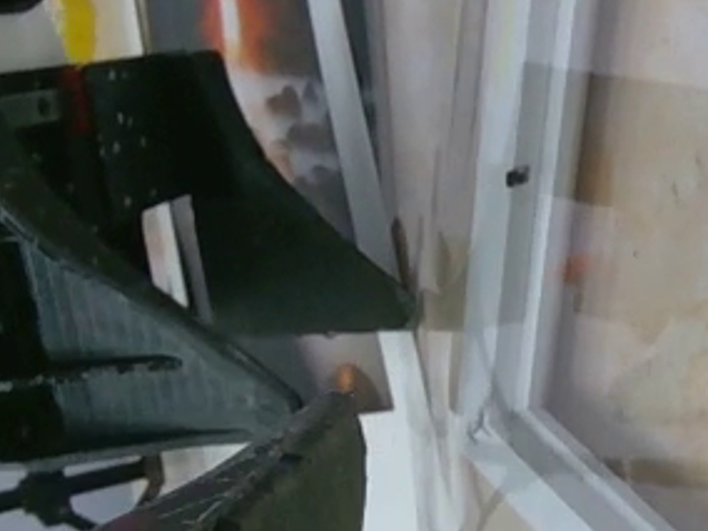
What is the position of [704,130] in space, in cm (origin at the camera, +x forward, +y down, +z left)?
(23.3, -3.0, -7.8)

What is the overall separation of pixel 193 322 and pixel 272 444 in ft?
0.586

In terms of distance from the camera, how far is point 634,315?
0.876 feet

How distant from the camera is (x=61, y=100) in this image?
357 millimetres

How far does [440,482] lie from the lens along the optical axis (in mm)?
387

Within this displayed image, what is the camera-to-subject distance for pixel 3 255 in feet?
1.000

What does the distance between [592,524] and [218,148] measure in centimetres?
19.8

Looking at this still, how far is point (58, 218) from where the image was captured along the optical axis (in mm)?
305

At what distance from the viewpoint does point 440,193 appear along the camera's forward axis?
35.6 cm

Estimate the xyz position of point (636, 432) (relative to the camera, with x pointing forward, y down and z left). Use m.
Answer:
(0.274, 0.044, -0.074)

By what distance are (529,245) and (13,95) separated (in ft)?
0.528

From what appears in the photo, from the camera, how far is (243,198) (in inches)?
15.39

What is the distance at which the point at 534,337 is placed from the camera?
28.2 centimetres

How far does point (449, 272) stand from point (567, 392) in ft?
0.231

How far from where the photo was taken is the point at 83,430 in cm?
31.4

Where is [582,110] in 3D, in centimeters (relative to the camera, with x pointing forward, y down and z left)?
(26.4, -3.9, -5.7)
